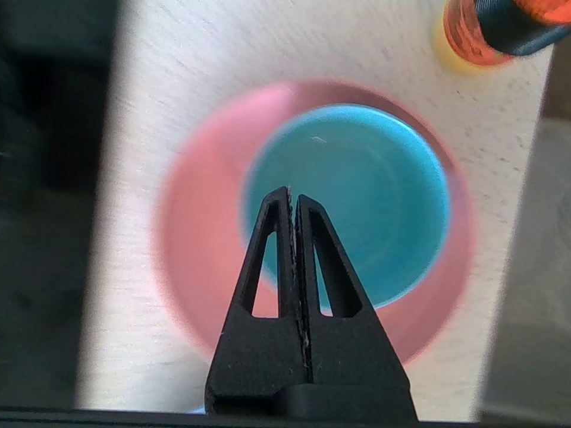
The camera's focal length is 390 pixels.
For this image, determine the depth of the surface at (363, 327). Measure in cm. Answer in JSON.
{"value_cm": 8}
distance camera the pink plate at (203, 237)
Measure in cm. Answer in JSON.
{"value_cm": 24}
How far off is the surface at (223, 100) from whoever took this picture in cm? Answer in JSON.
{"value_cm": 26}
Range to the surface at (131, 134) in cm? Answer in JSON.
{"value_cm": 26}
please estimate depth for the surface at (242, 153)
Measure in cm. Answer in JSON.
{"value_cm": 25}
